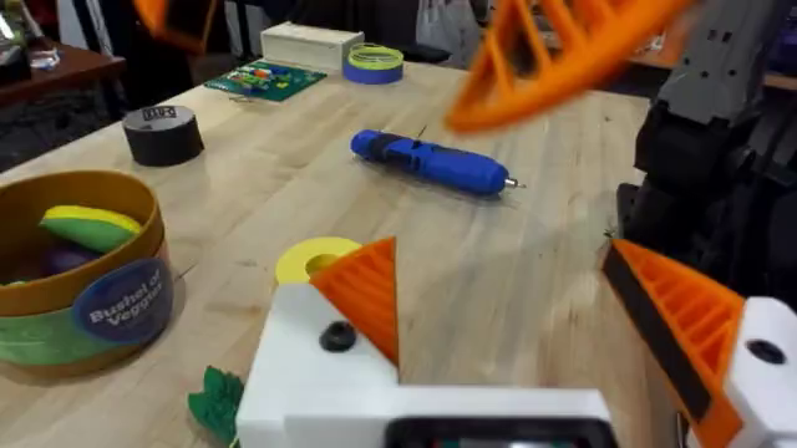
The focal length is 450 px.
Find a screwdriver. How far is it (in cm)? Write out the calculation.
Position in the image: (463, 169)
Opposite edges: (353, 140), (525, 187)
Span in pixels = sqrt((525 - 353)^2 + (187 - 140)^2) = 178 px
Real span: about 22.7 cm
Distance = focal length * real span / span in pixels = 450 * 22.7 / 178 = 57.4 cm
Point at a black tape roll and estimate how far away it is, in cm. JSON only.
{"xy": [162, 130], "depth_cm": 55.0}
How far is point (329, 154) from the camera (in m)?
0.616
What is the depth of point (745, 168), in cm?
39.8
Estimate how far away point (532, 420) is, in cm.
10.1
